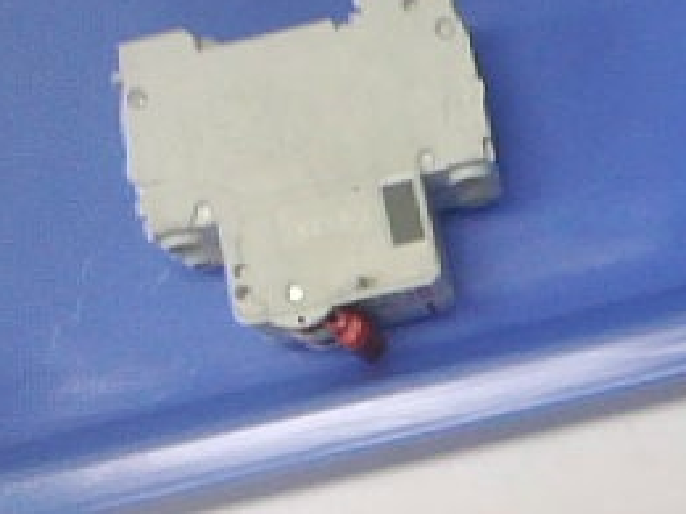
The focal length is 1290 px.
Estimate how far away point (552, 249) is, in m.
0.301
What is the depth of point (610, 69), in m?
0.306
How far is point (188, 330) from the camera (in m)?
0.304
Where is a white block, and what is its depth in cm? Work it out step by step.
Location: (307, 154)
Endpoints: (144, 224), (490, 141)
Size in pixels = √((490 − 144)² + (224 − 141)²) = 356 px
Actual size ≈ 7.5 cm
Distance from the camera = focal length × actual size ÷ size in pixels = 1290 × 7.5 ÷ 356 = 27.2 cm
